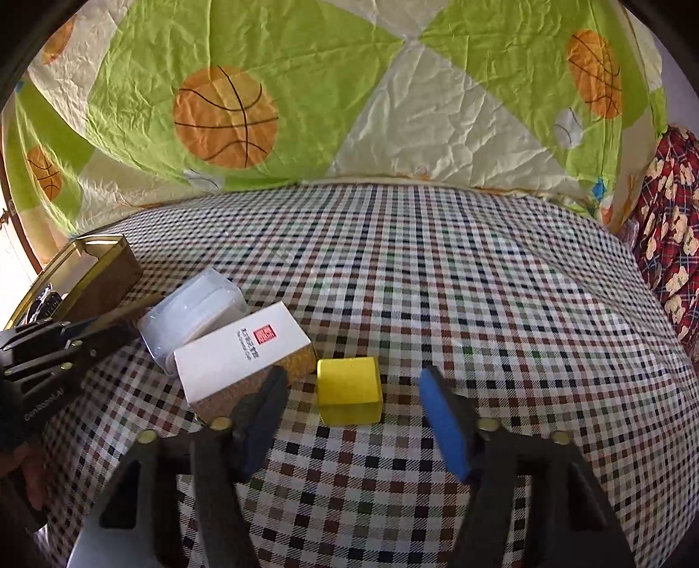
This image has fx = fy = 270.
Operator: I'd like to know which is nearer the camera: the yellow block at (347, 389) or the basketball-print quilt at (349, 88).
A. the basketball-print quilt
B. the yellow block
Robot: B
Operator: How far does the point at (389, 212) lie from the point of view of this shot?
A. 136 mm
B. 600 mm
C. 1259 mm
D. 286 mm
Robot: D
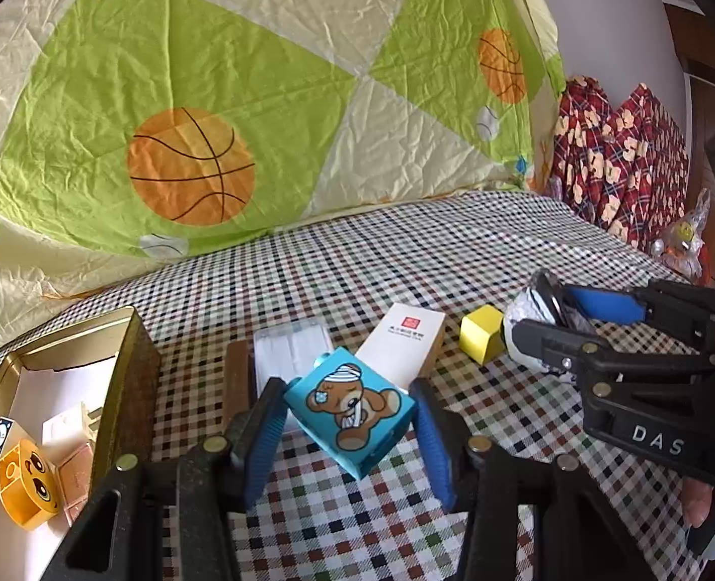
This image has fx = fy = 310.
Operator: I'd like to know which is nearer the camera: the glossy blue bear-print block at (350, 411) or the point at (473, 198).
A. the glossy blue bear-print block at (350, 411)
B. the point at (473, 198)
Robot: A
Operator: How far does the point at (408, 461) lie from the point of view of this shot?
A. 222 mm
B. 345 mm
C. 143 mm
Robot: C
